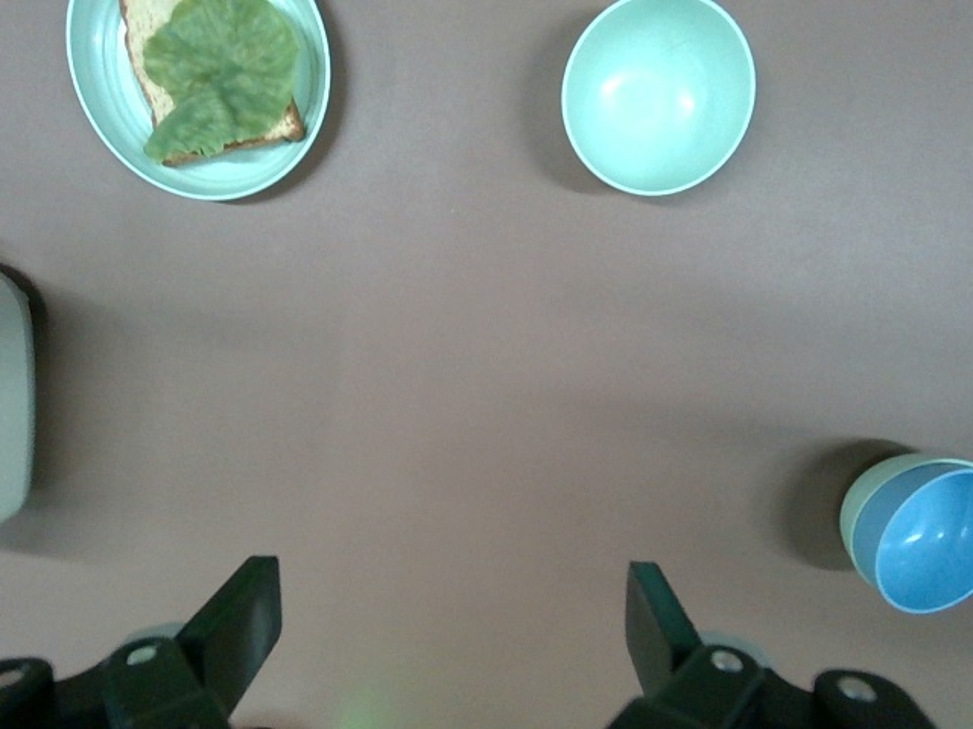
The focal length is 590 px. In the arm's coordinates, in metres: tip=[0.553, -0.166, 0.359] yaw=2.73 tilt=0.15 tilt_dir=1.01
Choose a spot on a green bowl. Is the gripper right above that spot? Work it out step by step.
Green bowl: at (660, 76)
Spot straight below the gripper: (488, 345)
Offset right in the picture: about 0.137 m
Offset up in the picture: about 0.211 m
Picture right, in the arm's axes = (cos(yaw), sin(yaw)) = (cos(2.73), sin(2.73)) = (-0.916, 0.400)
Picture up, in the arm's axes = (-sin(yaw), cos(yaw)) = (-0.400, -0.916)
Move = offset right * picture right + offset up * picture up = 0.137 * (-0.916, 0.400) + 0.211 * (-0.400, -0.916) = (-0.210, -0.138) m
Target = tip + move = (0.553, -0.166) + (-0.210, -0.138) = (0.343, -0.304) m
Distance to move = sqrt((-0.210)^2 + (-0.138)^2) = 0.251 m
Lined up (within 0.02 m)? 0.251 >= 0.02, so no
